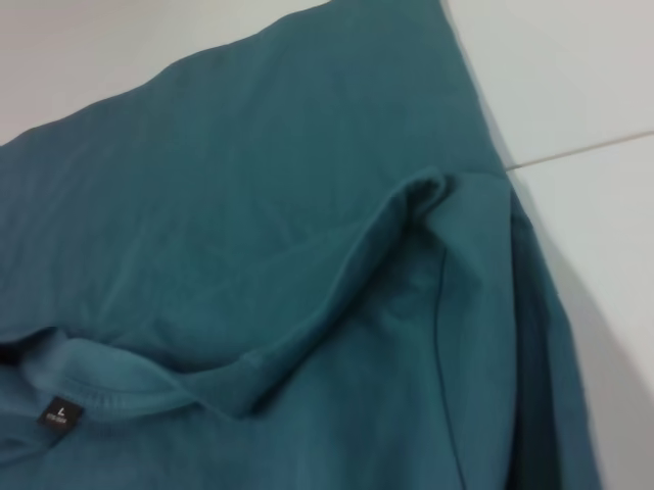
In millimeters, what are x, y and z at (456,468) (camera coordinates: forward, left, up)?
(234, -46, -83)

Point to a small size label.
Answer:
(60, 411)

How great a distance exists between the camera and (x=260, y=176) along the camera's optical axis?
15.17 inches

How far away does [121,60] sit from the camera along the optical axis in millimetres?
557

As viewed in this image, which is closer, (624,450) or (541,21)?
(624,450)

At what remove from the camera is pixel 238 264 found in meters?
0.347

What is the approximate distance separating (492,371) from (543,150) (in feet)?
0.409

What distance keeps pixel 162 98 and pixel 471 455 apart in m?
0.372

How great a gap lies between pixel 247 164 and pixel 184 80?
14.0 cm

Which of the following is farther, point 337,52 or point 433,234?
point 337,52

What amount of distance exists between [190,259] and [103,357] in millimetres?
74

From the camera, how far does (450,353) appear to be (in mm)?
262

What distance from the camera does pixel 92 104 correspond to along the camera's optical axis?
0.528 metres

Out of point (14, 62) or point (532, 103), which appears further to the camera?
point (14, 62)

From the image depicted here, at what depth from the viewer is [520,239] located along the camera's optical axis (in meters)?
0.283

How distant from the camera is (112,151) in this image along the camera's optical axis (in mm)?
470

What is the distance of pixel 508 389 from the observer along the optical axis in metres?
0.238

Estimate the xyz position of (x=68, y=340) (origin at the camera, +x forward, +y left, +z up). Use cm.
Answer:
(35.2, 14.9, -5.3)
